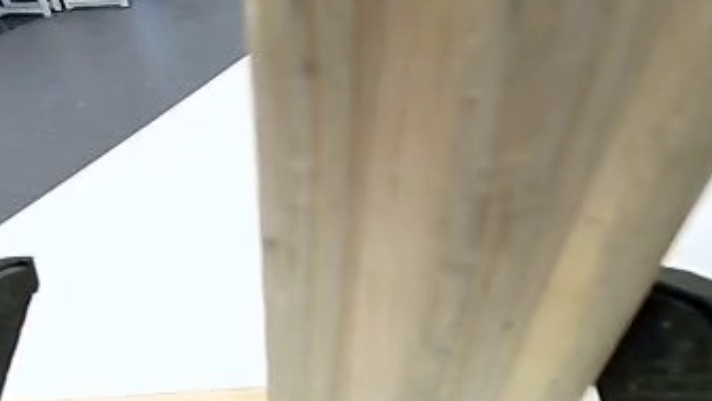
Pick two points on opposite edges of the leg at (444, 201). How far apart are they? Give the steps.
True span ≈ 4.5 cm
Opposite edges: (253, 91), (635, 311)
Span in pixels = √((635 - 253)² + (311 - 91)²) = 441 px
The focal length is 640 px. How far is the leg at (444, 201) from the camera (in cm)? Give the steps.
Depth = focal length · true span / span in pixels = 640 · 4.5 / 441 = 6.5 cm
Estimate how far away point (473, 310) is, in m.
0.067
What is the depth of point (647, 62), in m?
0.054
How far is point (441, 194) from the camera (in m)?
0.063
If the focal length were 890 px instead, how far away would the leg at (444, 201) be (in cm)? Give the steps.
Depth = focal length · true span / span in pixels = 890 · 4.5 / 441 = 9.1 cm
